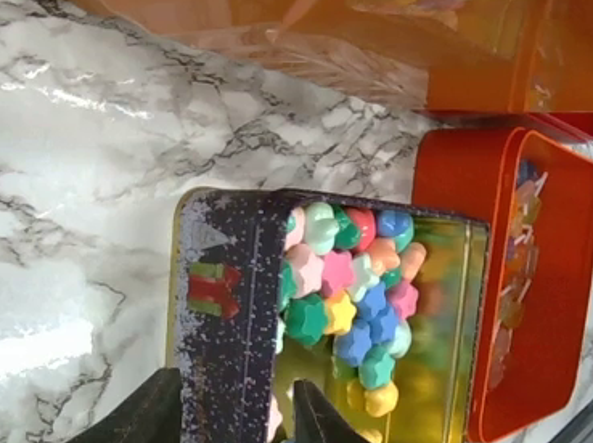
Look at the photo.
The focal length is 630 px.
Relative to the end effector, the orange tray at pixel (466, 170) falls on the right.
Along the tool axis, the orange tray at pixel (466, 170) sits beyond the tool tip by 20.4 centimeters.
